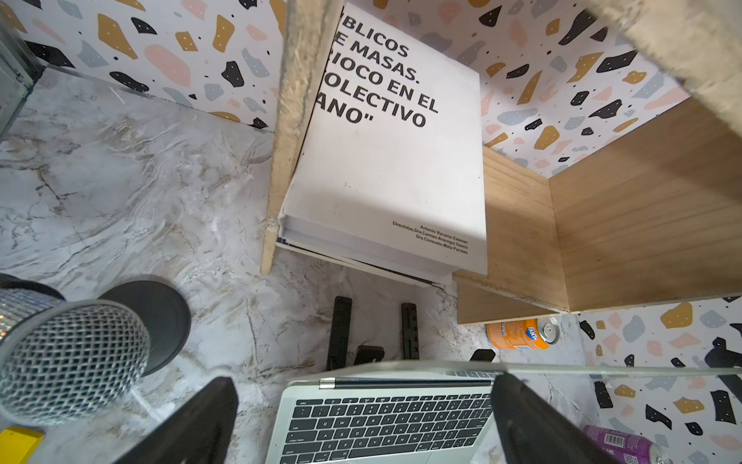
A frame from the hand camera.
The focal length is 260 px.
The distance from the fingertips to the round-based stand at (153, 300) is 369 millimeters.
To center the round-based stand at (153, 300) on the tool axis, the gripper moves 277 millimeters left and 128 millimeters down.
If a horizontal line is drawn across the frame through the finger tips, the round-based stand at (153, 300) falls above it.
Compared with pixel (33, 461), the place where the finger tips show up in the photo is higher.
